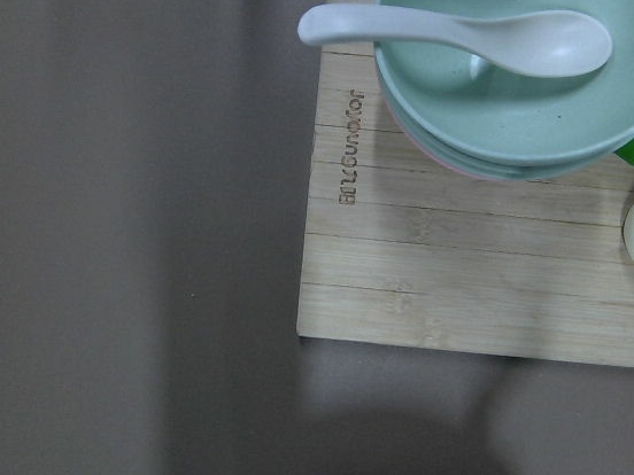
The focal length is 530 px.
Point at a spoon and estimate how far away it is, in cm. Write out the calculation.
Pixel: (547, 44)
Edges: (299, 35), (611, 45)
Size in pixels = √((611 - 299)² + (45 - 35)²) = 312 px
Actual size ≈ 15.0 cm
Distance from the camera = focal length · actual size / size in pixels = 530 · 15.0 / 312 = 25.5 cm
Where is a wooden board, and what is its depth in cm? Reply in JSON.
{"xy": [440, 259], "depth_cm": 32.6}
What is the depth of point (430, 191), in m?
0.326
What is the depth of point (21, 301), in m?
0.342
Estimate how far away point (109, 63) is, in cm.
33.9
